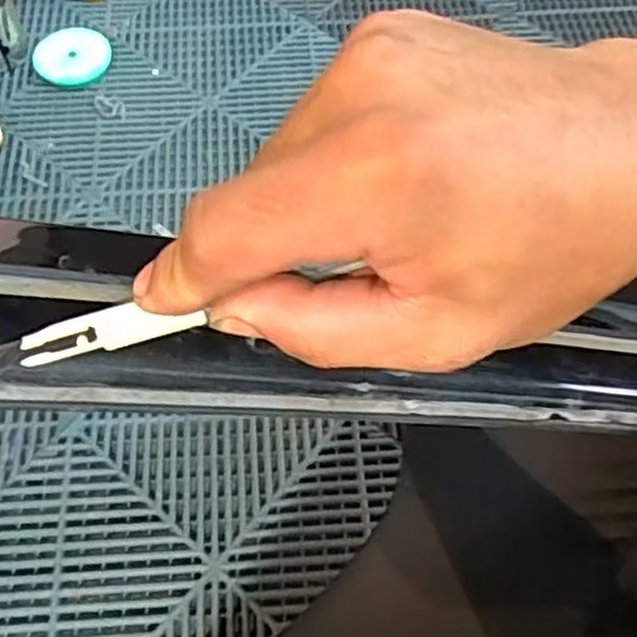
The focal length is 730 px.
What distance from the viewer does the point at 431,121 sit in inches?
5.92

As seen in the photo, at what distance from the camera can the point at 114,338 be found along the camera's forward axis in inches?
8.05

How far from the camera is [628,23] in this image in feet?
3.29

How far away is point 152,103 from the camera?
2.992 feet

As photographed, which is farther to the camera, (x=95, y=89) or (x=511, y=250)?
(x=95, y=89)

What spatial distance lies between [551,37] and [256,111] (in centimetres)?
42.1

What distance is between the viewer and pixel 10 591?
2.160 feet

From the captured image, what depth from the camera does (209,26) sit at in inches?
38.36

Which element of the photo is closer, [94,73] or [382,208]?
[382,208]

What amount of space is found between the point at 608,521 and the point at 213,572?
37.3 centimetres

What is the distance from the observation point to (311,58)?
955 millimetres

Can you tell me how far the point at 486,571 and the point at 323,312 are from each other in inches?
12.56

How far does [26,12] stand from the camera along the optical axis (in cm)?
96.4

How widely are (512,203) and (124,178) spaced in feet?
2.53

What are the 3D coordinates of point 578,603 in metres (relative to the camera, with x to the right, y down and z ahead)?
(0.142, 0.153, 0.425)

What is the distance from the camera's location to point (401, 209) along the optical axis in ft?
0.49

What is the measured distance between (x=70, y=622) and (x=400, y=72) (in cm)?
62.8

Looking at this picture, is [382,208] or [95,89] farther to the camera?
[95,89]

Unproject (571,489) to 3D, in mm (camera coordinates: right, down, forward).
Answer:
(143, 95, 436)

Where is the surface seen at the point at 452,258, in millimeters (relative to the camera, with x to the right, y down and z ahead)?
(28, -14, 158)

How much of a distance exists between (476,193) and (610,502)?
331 millimetres
